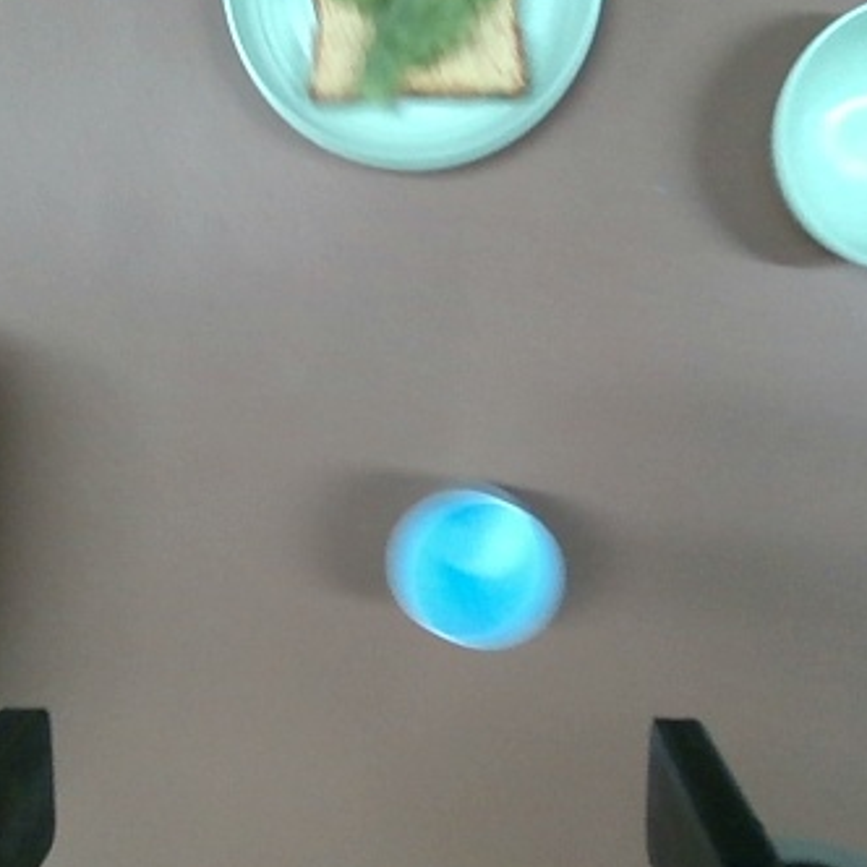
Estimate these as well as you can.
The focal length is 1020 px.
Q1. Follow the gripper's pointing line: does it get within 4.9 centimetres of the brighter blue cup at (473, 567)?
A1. Nope

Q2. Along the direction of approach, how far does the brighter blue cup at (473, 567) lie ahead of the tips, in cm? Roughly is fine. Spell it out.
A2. Forty-one centimetres

